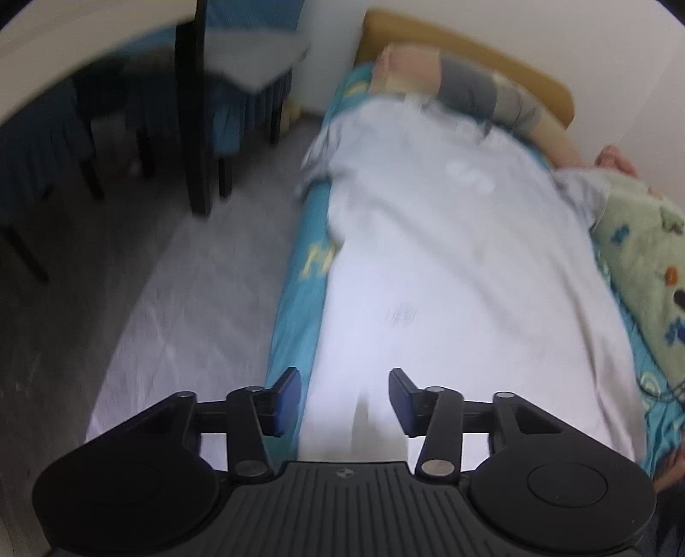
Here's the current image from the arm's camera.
viewer distance to the spot at pixel (x=180, y=262) - 73.3cm.
camera depth of the spot at pixel (x=430, y=363) - 28.0cm.
camera-nearest of the spot at pixel (x=390, y=147) and the spot at pixel (x=248, y=456) - The spot at pixel (x=248, y=456).
the spot at pixel (x=187, y=55) z distance from camera - 42.6cm.
